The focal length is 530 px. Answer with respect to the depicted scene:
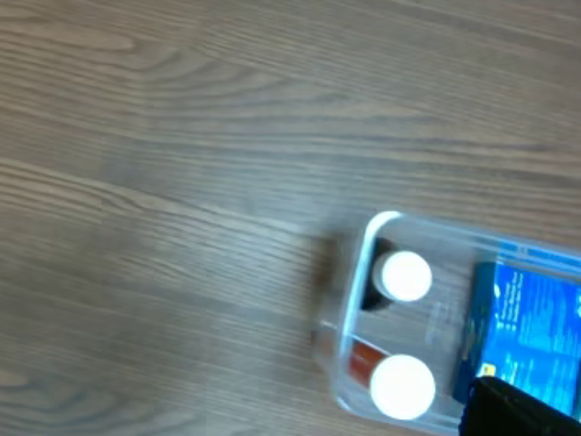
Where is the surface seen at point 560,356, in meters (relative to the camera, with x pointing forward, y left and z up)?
(0.440, -0.203, -0.105)

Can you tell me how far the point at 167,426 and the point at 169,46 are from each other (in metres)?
0.307

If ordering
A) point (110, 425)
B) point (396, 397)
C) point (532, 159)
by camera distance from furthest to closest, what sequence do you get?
1. point (532, 159)
2. point (110, 425)
3. point (396, 397)

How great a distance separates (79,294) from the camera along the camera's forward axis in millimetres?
400

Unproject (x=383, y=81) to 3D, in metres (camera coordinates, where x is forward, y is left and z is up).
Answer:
(0.468, -0.078, 0.117)

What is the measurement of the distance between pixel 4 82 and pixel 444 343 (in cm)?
41.6

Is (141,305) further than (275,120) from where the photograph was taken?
No

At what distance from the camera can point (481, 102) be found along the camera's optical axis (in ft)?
1.594

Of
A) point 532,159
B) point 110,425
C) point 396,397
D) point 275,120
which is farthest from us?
point 532,159

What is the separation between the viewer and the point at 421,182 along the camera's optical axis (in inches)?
18.44

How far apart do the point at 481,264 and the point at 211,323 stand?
8.77 inches

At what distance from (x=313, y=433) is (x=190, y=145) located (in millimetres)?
251

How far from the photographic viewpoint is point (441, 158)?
47.4 centimetres

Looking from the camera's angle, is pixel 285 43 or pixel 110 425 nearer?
pixel 110 425

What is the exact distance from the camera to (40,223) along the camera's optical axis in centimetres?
39.7

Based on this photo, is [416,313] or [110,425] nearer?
[110,425]

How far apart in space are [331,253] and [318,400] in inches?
4.64

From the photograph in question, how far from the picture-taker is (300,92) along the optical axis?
1.482ft

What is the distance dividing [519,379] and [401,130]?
0.214 m

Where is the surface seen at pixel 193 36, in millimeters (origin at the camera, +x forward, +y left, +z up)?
(436, 81, 152)

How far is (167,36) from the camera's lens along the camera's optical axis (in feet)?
1.415

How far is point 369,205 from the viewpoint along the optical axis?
1.498ft

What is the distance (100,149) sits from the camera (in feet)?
1.352
